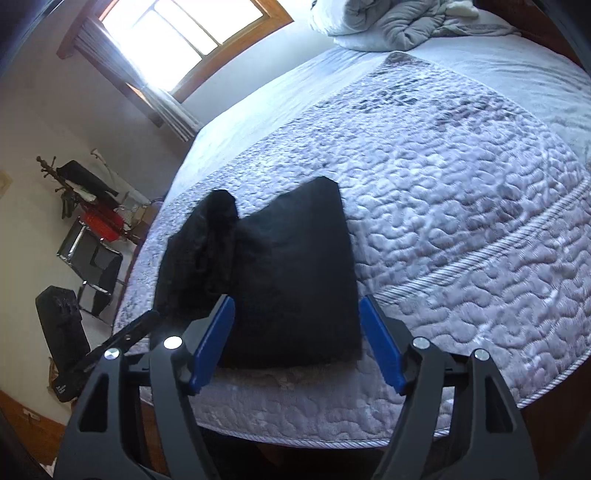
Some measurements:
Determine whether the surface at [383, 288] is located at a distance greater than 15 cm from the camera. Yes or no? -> yes
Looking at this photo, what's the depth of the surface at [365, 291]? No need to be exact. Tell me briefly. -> Around 24 cm.
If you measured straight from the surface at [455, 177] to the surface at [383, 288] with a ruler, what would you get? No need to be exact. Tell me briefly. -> 17 cm
